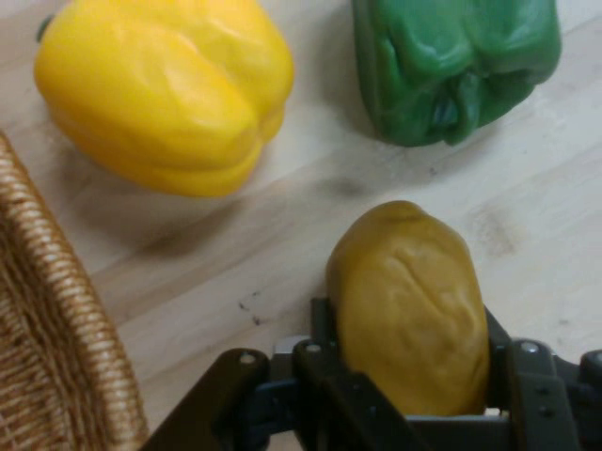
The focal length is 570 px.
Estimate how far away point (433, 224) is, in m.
0.174
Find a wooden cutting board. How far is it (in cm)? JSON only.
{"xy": [282, 255], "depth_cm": 22.9}
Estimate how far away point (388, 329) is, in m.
0.152
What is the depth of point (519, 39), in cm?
17.7
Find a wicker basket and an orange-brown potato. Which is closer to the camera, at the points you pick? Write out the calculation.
Wicker basket: pixel (48, 357), depth ≈ 21.5 cm
Orange-brown potato: pixel (409, 300), depth ≈ 15.3 cm
Depths: 15.3 < 21.5
Answer: orange-brown potato
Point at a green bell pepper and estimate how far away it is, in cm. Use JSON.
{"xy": [457, 61], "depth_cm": 17.9}
